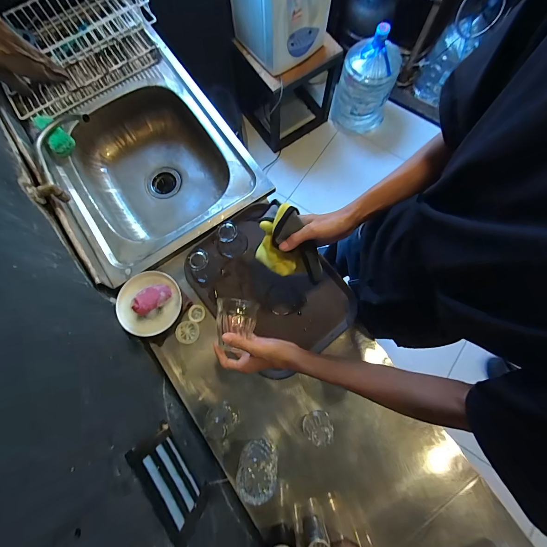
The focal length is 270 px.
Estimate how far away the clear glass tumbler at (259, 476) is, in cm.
56.5
